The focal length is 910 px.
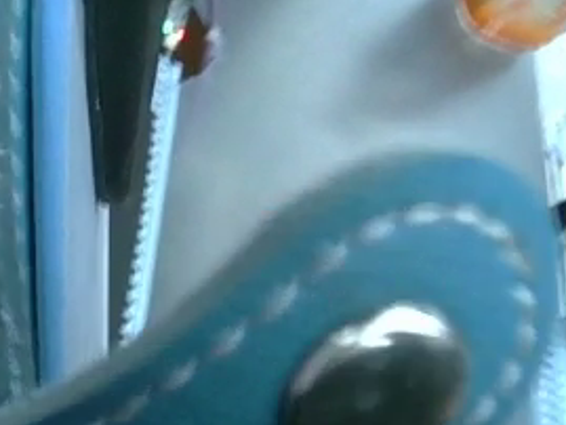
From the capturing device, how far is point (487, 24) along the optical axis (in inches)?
35.12

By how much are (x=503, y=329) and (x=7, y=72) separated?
39 mm

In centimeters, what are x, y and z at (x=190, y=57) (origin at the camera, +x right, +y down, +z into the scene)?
(-6.8, -11.0, 65.7)

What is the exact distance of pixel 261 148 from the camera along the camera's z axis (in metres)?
0.67

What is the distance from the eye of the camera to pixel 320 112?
2.379 ft

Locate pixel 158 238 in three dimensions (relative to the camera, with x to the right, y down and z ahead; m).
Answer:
(-0.078, 0.016, 0.569)

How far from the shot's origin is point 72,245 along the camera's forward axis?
3.07 inches

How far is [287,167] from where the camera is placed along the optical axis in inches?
26.49

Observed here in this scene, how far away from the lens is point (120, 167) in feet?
0.33

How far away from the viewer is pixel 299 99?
0.71 metres

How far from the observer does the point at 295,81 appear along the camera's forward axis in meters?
0.72

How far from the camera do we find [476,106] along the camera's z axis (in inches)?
33.96

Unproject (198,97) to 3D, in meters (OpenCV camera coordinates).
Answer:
(-0.061, -0.080, 0.647)
